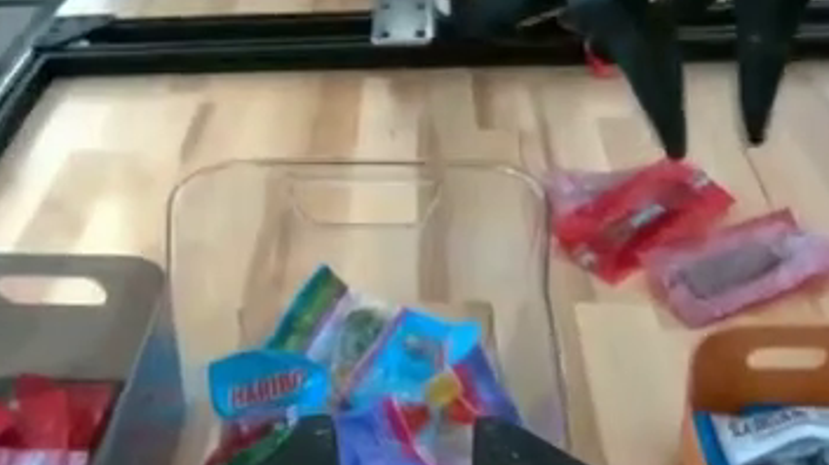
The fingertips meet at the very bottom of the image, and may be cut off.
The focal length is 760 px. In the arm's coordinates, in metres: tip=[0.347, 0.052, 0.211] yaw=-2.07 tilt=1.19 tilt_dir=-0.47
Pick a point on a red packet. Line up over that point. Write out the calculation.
Red packet: at (719, 273)
Going straight down, the gripper lands: below the image
Offset right in the image ≈ 0.194 m
Offset up in the image ≈ 0.267 m
Image right, in the arm's axes = (cos(yaw), sin(yaw)) = (cos(-2.07), sin(-2.07)) = (-0.479, -0.878)
Image up, in the arm's axes = (-sin(yaw), cos(yaw)) = (0.878, -0.479)
Move = offset right × image right + offset up × image up = 0.194 × (-0.479, -0.878) + 0.267 × (0.878, -0.479) = (0.142, -0.298) m
New position = tip + move = (0.347, 0.052) + (0.142, -0.298) = (0.489, -0.246) m
Length of the move = √(0.142² + (-0.298)²) = 0.330 m
Lined up already (within 0.02 m)? 0.330 ≥ 0.02, so no
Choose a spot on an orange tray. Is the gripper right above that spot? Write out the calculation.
Orange tray: at (762, 365)
Going straight down, the gripper lands: below the image
Offset right in the image ≈ 0.169 m
Offset up in the image ≈ 0.168 m
Image right, in the arm's axes = (cos(yaw), sin(yaw)) = (cos(-2.07), sin(-2.07)) = (-0.479, -0.878)
Image up, in the arm's axes = (-sin(yaw), cos(yaw)) = (0.878, -0.479)
Move = offset right × image right + offset up × image up = 0.169 × (-0.479, -0.878) + 0.168 × (0.878, -0.479) = (0.067, -0.229) m
New position = tip + move = (0.347, 0.052) + (0.067, -0.229) = (0.414, -0.177) m
Length of the move = √(0.067² + (-0.229)²) = 0.239 m
Lined up (within 0.02 m)? 0.239 ≥ 0.02, so no
